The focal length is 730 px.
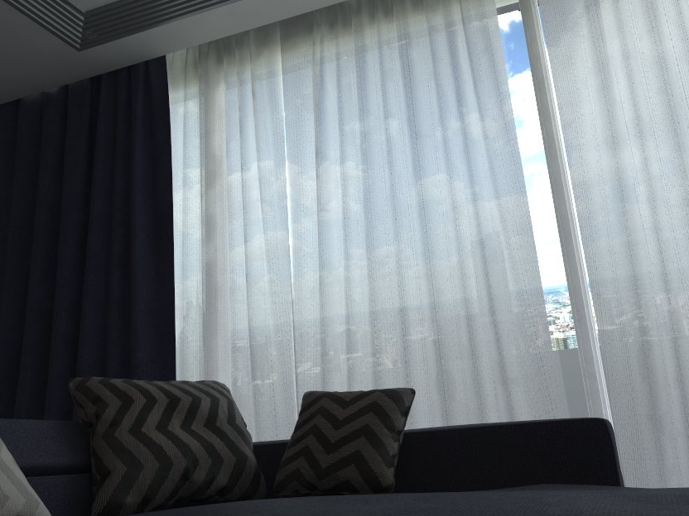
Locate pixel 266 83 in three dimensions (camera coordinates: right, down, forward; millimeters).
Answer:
(-402, -899, 3705)

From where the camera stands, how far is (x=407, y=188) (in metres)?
3.32

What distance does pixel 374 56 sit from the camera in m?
3.53

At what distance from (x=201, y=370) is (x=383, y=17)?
1.93 metres

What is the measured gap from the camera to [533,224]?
3.14 metres

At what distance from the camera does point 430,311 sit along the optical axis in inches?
121

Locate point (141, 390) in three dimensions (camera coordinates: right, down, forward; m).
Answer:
(-0.65, 0.43, 2.38)

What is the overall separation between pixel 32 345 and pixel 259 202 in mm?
1383

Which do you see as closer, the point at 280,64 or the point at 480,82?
the point at 480,82

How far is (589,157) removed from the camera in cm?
296

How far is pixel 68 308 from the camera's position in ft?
12.2

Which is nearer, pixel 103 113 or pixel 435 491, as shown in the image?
pixel 435 491

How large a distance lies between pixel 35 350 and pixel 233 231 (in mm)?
1207

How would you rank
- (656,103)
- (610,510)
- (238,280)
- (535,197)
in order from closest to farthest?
(610,510), (656,103), (535,197), (238,280)

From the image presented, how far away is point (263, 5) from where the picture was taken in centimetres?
349

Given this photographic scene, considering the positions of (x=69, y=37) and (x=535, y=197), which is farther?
(x=69, y=37)

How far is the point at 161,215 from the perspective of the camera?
12.1ft

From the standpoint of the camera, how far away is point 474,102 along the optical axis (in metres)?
3.26

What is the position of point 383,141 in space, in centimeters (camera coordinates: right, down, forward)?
(18, -55, 340)

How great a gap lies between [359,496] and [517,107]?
6.72 feet

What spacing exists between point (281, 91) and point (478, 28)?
1022 millimetres

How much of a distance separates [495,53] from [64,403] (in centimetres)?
266

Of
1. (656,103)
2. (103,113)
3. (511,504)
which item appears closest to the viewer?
(511,504)
